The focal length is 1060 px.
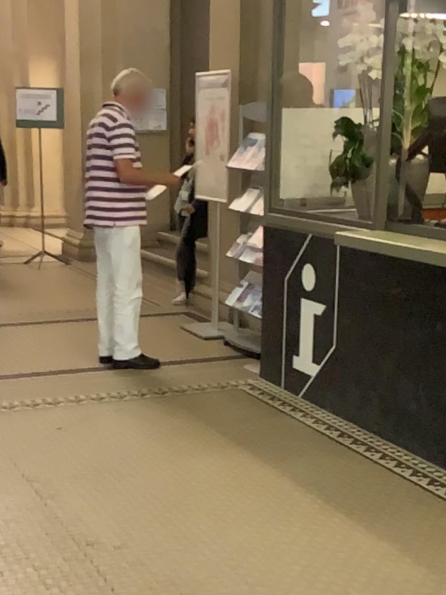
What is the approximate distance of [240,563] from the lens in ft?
11.9

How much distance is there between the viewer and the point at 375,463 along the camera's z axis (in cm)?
475

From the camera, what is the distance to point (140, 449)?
4.85 meters

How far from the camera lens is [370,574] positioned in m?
3.56

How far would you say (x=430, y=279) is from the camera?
4.73 meters

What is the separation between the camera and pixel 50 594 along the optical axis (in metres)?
3.34
